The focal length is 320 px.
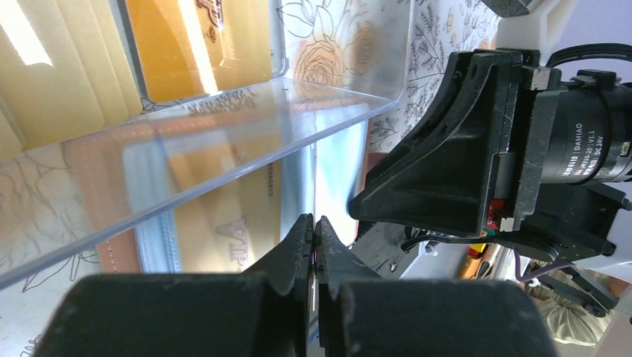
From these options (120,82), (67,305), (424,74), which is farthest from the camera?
(424,74)

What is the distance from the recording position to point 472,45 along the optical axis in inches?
12.57

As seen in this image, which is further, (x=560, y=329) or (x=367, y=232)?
(x=560, y=329)

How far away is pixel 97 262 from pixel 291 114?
0.306 ft

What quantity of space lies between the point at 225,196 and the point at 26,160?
0.06 meters

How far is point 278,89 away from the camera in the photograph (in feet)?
0.44

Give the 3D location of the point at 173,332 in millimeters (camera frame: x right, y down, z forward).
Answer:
(-14, 14, 30)

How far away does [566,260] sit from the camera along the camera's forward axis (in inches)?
12.23

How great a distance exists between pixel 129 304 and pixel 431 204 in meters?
0.19

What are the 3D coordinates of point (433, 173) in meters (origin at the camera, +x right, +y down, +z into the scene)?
(0.067, -0.005, 0.184)

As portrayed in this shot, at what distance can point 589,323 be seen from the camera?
1054mm

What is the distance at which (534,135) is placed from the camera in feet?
0.51

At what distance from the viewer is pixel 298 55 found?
15.6 centimetres

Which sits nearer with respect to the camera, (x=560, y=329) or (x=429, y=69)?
(x=429, y=69)

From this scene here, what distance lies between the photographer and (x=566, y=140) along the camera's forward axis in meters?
0.16

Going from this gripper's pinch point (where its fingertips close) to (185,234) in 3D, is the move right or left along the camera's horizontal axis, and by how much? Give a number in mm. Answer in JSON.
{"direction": "left", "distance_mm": 50}

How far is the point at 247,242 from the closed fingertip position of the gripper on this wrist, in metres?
0.04

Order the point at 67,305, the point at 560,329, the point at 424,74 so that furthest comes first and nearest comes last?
the point at 560,329, the point at 424,74, the point at 67,305

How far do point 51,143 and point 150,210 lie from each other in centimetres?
3.4

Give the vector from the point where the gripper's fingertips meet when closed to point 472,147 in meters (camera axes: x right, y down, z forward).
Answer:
(0.085, -0.037, 0.021)

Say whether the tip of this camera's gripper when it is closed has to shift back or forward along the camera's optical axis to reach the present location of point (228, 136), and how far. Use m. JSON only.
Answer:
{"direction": "back", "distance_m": 0.027}

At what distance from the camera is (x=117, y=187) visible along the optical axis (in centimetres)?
10.3

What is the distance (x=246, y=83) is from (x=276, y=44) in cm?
2.5

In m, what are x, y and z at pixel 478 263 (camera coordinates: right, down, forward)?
(0.337, 0.171, 0.666)

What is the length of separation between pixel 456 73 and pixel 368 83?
0.173ft

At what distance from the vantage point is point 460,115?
0.537 ft
